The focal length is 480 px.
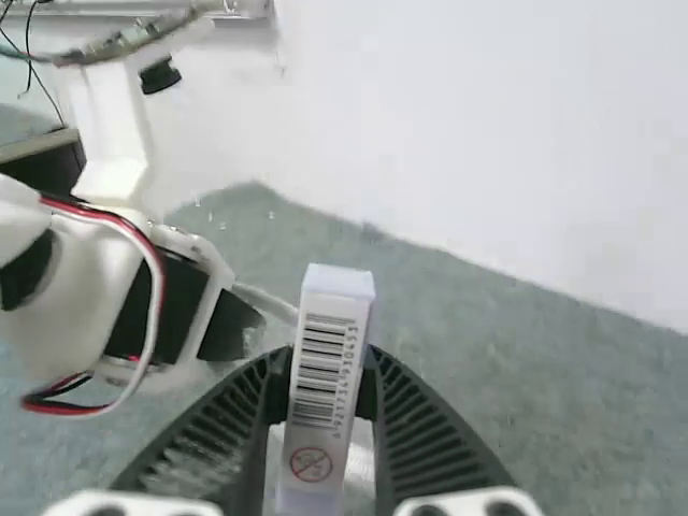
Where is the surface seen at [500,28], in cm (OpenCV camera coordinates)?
(12.0, -18.9, 40.1)

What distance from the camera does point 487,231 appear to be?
488 millimetres

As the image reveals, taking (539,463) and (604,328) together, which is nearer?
(539,463)

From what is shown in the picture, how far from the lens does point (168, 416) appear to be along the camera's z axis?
0.369 m

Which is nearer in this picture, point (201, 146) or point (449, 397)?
point (449, 397)

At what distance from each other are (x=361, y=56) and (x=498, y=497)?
19.40 inches

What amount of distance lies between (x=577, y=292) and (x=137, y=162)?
1.357ft

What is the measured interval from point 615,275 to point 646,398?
111mm

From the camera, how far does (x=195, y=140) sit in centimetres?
77.1

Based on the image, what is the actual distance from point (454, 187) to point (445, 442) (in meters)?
0.426

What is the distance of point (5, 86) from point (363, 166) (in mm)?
1030

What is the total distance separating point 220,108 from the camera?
0.693 meters

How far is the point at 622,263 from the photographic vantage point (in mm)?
416

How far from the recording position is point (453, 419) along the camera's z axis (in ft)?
0.312

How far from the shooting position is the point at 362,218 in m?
0.600

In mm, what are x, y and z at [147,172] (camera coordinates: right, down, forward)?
(-62, -26, 146)

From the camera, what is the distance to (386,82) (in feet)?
1.623

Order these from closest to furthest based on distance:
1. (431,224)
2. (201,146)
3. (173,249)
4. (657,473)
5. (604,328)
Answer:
(173,249) → (657,473) → (604,328) → (431,224) → (201,146)

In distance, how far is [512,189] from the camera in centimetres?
45.3

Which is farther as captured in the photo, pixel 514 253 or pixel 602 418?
pixel 514 253

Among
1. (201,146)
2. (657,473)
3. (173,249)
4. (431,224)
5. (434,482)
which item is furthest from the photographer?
(201,146)

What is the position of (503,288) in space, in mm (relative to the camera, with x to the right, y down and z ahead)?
(145, 29, 471)

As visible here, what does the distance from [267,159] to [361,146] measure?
178 millimetres
